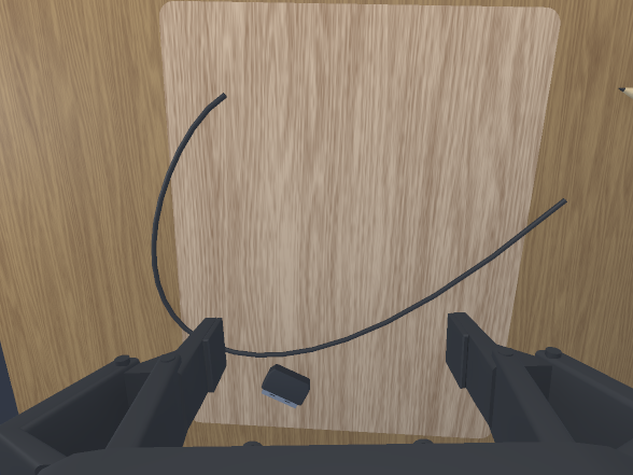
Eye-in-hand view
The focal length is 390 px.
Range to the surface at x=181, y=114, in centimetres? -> 29.3 centimetres.
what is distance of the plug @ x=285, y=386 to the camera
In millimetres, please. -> 336 millimetres.
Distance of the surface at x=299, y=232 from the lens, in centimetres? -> 31.0 centimetres.
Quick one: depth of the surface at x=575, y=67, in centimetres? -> 26.8 centimetres.
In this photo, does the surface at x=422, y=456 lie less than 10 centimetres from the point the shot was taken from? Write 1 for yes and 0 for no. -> 1
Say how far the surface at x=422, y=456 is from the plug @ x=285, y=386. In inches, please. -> 11.3 inches.
